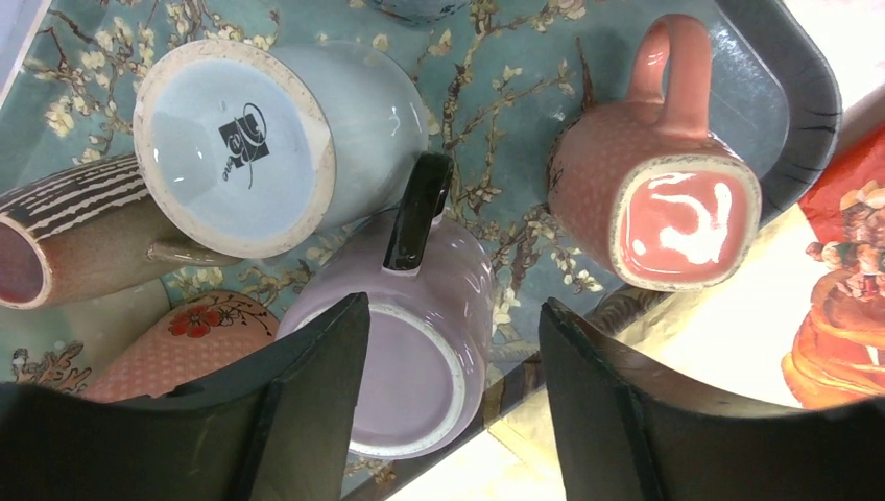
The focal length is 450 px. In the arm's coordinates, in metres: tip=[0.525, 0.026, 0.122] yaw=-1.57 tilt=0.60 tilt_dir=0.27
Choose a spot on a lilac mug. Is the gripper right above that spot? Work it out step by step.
Lilac mug: at (413, 260)
Going straight down, the gripper lands at: (464, 276)
Gap right in the image: about -0.017 m
Gap up in the image: about 0.011 m
Image right, in the arm's axes = (cos(yaw), sin(yaw)) = (cos(-1.57), sin(-1.57)) = (0.001, -1.000)
Image up, in the arm's axes = (-sin(yaw), cos(yaw)) = (1.000, 0.001)
Move = gap right * image right + gap up * image up = -0.017 * (0.001, -1.000) + 0.011 * (1.000, 0.001) = (0.011, 0.017) m
Goal = tip + move = (0.525, 0.026) + (0.011, 0.017) = (0.536, 0.043) m
Distance to move = sqrt(0.011^2 + 0.017^2) = 0.02025 m
Lined up (within 0.02 m)? 0.02025 >= 0.02, so no
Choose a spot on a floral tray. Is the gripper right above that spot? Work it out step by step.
Floral tray: at (489, 62)
Going straight down, the gripper lands at: (464, 276)
Gap right in the image: about 0.002 m
Gap up in the image: about 0.084 m
Image right, in the arm's axes = (cos(yaw), sin(yaw)) = (cos(-1.57), sin(-1.57)) = (0.001, -1.000)
Image up, in the arm's axes = (-sin(yaw), cos(yaw)) = (1.000, 0.001)
Move = gap right * image right + gap up * image up = 0.002 * (0.001, -1.000) + 0.084 * (1.000, 0.001) = (0.084, -0.002) m
Goal = tip + move = (0.525, 0.026) + (0.084, -0.002) = (0.609, 0.024) m
Distance to move = sqrt(0.084^2 + (-0.002)^2) = 0.084 m
Lined up (within 0.02 m)? 0.084 >= 0.02, so no
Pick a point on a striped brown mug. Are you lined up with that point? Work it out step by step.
Striped brown mug: at (90, 240)
Going straight down, the gripper lands at: (464, 276)
Gap right in the image: about -0.154 m
Gap up in the image: about 0.012 m
Image right, in the arm's axes = (cos(yaw), sin(yaw)) = (cos(-1.57), sin(-1.57)) = (0.001, -1.000)
Image up, in the arm's axes = (-sin(yaw), cos(yaw)) = (1.000, 0.001)
Move = gap right * image right + gap up * image up = -0.154 * (0.001, -1.000) + 0.012 * (1.000, 0.001) = (0.012, 0.154) m
Goal = tip + move = (0.525, 0.026) + (0.012, 0.154) = (0.537, 0.180) m
Distance to move = sqrt(0.012^2 + 0.154^2) = 0.154 m
Lined up (within 0.02 m)? 0.154 >= 0.02, so no
